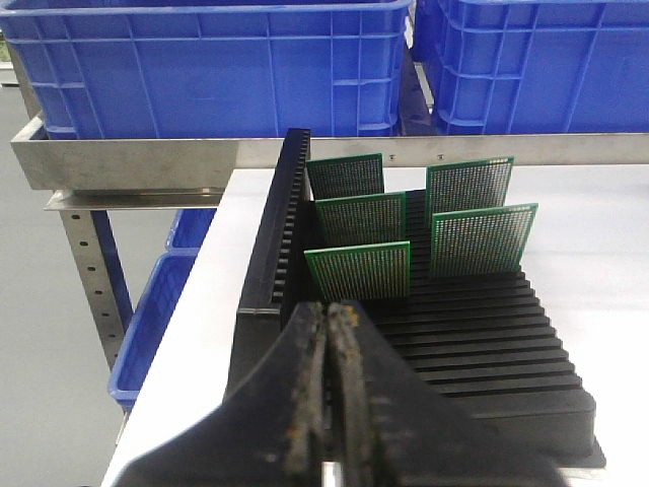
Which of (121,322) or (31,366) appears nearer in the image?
(121,322)

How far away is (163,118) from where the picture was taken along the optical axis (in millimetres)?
570

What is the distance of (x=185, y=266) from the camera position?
100.7cm

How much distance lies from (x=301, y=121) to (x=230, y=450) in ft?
1.742

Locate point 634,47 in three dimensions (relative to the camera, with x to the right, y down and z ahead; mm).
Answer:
(317, -178, 514)

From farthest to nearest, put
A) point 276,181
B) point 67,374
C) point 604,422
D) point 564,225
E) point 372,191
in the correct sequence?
point 67,374, point 564,225, point 372,191, point 276,181, point 604,422

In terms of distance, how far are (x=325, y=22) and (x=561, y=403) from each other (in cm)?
39.7

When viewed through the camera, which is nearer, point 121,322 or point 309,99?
point 309,99

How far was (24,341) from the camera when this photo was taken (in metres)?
1.392

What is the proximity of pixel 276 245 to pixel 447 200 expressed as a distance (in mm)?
162

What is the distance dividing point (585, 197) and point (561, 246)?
0.348 ft

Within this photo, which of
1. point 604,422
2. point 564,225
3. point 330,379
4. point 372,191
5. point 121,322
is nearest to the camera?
point 330,379

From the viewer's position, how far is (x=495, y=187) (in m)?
0.375

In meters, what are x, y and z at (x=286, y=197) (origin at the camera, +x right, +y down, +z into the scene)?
(-0.026, -0.016, 0.328)

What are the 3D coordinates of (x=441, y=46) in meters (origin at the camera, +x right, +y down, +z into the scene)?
(0.134, -0.201, 0.575)

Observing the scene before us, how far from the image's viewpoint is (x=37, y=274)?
5.420 ft

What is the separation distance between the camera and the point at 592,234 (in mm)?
454

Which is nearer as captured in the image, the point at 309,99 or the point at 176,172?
the point at 309,99

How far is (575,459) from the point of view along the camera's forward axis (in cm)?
26.3

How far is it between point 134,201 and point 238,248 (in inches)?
9.83

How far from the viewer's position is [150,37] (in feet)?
1.674

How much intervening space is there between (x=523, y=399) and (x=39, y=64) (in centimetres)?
55.2

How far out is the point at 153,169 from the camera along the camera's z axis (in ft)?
1.964
